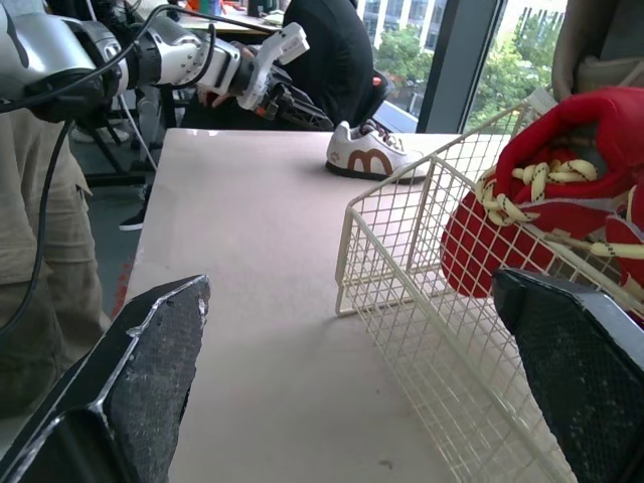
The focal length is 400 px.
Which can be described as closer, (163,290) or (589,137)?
(163,290)

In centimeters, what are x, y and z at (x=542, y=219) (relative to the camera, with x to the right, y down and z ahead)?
(11.2, -1.3, 20.0)

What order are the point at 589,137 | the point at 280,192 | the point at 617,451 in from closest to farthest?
1. the point at 617,451
2. the point at 589,137
3. the point at 280,192

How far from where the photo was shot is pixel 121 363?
6.2 cm

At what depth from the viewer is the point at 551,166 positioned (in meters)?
0.199

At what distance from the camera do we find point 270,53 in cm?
50.2

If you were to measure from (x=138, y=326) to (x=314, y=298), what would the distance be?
29.3 centimetres

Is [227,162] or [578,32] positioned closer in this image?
[578,32]

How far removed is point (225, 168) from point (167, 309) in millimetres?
490

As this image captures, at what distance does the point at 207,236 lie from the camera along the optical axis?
42.2cm

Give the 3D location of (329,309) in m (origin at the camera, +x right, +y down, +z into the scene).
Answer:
(0.005, 0.057, 0.350)

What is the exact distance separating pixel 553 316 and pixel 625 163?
0.138 metres

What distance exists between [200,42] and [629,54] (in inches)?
16.08

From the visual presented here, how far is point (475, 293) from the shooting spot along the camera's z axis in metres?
0.270

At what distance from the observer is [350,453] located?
0.826ft

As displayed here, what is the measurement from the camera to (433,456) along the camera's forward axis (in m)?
0.254

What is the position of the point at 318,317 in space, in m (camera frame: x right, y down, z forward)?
(-0.004, 0.062, 0.342)

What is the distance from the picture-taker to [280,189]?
1.684 ft

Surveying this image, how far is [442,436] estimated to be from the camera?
0.265 metres

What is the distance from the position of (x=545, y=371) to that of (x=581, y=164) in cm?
14.1

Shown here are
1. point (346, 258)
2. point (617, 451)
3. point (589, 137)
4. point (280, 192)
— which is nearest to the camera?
point (617, 451)

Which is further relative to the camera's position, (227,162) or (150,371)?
(227,162)

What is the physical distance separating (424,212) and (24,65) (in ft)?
1.120
